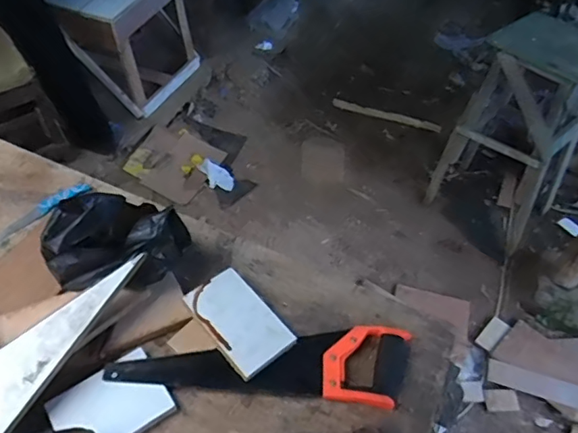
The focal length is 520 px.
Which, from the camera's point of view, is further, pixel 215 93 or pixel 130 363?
pixel 215 93

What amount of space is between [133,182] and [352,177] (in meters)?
0.844

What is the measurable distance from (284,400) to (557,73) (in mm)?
1234

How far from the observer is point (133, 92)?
2081mm

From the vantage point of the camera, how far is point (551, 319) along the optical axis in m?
1.629

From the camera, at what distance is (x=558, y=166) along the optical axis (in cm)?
183.0

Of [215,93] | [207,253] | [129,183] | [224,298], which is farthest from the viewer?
[215,93]

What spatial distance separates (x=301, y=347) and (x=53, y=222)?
0.405 m

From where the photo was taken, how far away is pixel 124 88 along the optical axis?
2.062 metres

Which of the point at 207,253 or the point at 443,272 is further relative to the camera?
the point at 443,272

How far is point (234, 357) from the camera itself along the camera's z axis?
0.742 meters

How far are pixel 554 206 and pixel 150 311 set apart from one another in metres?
1.680

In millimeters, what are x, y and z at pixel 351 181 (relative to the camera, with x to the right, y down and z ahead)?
(241, -137, 2012)

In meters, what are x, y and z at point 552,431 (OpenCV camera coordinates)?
(0.748, 0.614, 1.482)

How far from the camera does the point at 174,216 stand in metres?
0.791

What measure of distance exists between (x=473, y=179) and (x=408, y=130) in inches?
13.47

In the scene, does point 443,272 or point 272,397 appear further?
point 443,272

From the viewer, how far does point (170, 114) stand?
85.66 inches

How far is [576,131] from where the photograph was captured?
167.1 centimetres

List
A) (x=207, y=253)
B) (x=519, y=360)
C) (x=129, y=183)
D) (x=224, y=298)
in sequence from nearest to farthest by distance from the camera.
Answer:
(x=224, y=298)
(x=207, y=253)
(x=519, y=360)
(x=129, y=183)

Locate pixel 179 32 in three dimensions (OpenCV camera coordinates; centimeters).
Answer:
(-47.9, -80.4, 227.4)

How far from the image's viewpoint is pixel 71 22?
6.309 ft

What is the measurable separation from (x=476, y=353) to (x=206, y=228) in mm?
1066
